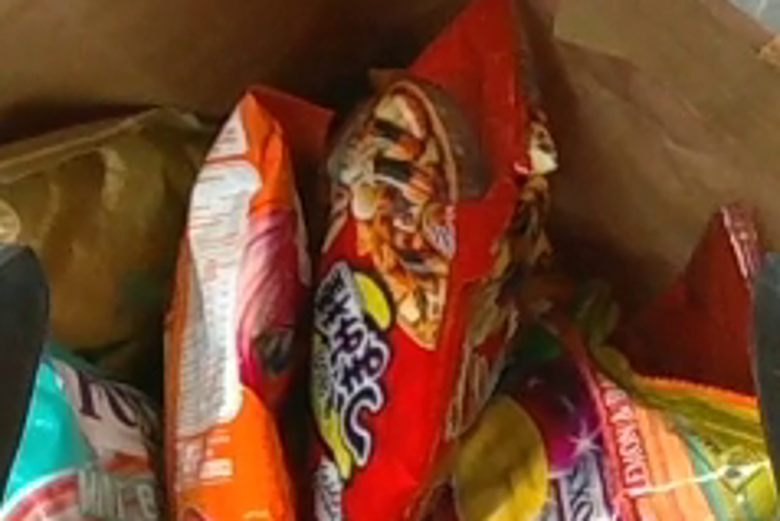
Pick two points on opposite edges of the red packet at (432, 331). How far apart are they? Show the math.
Real size ≈ 4.6 cm
Edges: (313, 319), (508, 339)
Apparent size = √((508 - 313)² + (339 - 319)²) = 196 px
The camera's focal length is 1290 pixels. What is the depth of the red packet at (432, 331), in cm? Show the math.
Depth = focal length · real size / apparent size = 1290 · 4.6 / 196 = 30.3 cm
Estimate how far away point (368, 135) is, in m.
0.31
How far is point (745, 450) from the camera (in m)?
0.26
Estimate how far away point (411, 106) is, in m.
0.30
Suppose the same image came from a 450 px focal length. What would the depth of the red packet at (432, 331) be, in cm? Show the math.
Depth = focal length · real size / apparent size = 450 · 4.6 / 196 = 10.6 cm
